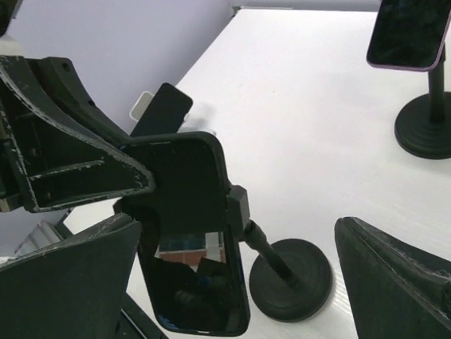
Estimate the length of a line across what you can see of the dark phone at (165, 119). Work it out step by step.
Real span ≈ 6.9 cm
Endpoints: (147, 108), (178, 128)
Span in pixels = √((178 - 147)² + (128 - 108)²) = 37 px
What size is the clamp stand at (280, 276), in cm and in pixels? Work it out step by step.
Real span ≈ 11.2 cm
Endpoints: (252, 266), (329, 294)
Span in pixels = √((329 - 252)² + (294 - 266)²) = 82 px
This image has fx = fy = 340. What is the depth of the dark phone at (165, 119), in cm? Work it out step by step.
Depth = focal length · real span / span in pixels = 340 · 6.9 / 37 = 63.4 cm
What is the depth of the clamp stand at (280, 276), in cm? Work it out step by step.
Depth = focal length · real span / span in pixels = 340 · 11.2 / 82 = 46.4 cm
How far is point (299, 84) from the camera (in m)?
0.660
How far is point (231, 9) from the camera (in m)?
0.970
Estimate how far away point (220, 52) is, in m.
0.842
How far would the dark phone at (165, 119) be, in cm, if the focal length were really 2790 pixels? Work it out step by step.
Depth = focal length · real span / span in pixels = 2790 · 6.9 / 37 = 520.3 cm
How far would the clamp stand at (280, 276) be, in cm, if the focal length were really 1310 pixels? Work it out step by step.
Depth = focal length · real span / span in pixels = 1310 · 11.2 / 82 = 178.9 cm
